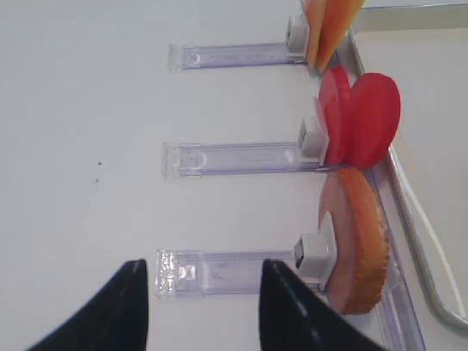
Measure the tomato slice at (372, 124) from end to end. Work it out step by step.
Physical size ≈ 7.5 cm
Opposite edges: (369, 166), (378, 73)
Size in pixels = √((378 − 369)² + (166 − 73)²) = 93 px
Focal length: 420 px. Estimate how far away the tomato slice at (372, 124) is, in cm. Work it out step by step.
Distance = focal length × physical size ÷ size in pixels = 420 × 7.5 ÷ 93 = 33.9 cm
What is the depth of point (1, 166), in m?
0.412
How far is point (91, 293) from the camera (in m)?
0.331
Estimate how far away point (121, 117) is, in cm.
44.0
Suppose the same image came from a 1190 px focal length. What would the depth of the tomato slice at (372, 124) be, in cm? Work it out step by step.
Distance = focal length × physical size ÷ size in pixels = 1190 × 7.5 ÷ 93 = 96.0 cm
